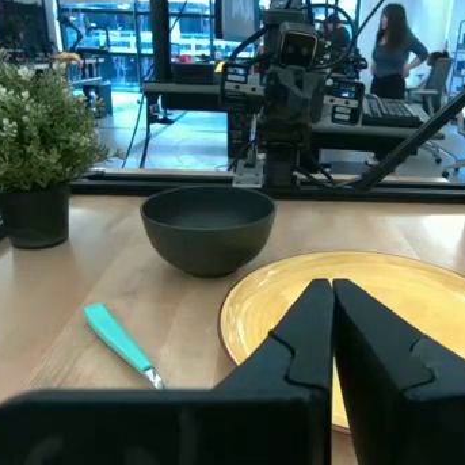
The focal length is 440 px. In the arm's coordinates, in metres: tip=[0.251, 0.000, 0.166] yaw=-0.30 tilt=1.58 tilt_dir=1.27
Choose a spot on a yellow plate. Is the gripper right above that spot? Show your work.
Yellow plate: pixel (442, 302)
Where the gripper would land: below the picture
Offset right in the picture: about 0.143 m
Offset up in the picture: about 0.291 m
Picture right, in the arm's axes = (cos(yaw), sin(yaw)) = (cos(-0.30), sin(-0.30)) = (0.955, -0.296)
Picture up, in the arm's axes = (-sin(yaw), cos(yaw)) = (0.296, 0.955)
Move = offset right * picture right + offset up * picture up = 0.143 * (0.955, -0.296) + 0.291 * (0.296, 0.955) = (0.223, 0.236) m
Target = tip + move = (0.251, 0.000) + (0.223, 0.236) = (0.474, 0.236) m
Distance to move = sqrt(0.223^2 + 0.236^2) = 0.325 m
Lined up (within 0.02 m)? 0.325 >= 0.02, so no
